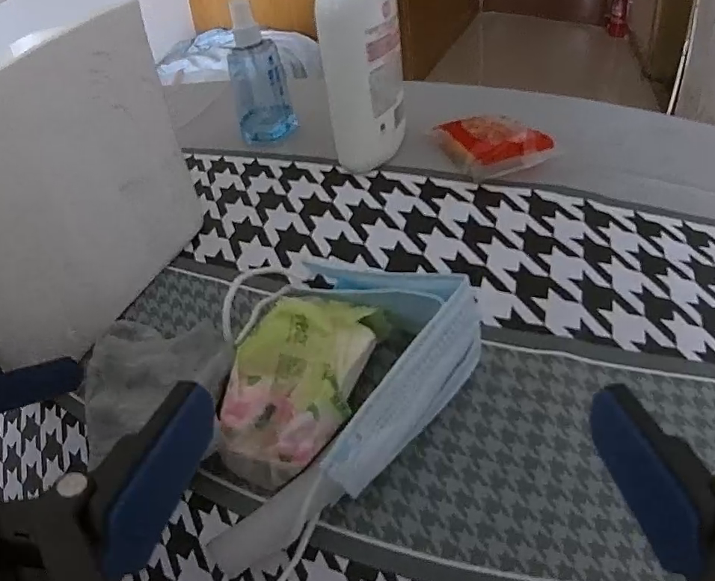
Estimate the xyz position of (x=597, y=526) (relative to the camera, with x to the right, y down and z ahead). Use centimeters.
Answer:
(9.0, 9.5, 14.4)

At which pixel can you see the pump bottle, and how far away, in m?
(381, 45), 0.263 m

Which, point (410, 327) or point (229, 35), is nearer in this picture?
point (410, 327)

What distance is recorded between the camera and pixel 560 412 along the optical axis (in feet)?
0.59

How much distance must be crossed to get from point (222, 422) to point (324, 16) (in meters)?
0.23

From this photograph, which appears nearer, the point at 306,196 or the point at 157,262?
the point at 157,262

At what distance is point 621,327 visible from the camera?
0.665 feet

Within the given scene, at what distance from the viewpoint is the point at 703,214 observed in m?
0.25

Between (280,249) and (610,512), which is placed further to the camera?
(280,249)

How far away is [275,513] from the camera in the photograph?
15.5cm

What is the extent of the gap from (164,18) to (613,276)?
1627mm

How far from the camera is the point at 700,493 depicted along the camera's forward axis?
0.06m

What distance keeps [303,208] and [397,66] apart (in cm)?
12.1

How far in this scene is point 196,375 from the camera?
0.19m

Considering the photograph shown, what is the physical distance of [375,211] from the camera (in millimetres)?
290

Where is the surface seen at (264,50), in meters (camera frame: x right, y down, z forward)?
(-0.078, -0.188, 0.323)

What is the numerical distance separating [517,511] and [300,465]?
0.09 metres

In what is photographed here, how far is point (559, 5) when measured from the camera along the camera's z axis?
110.83 inches
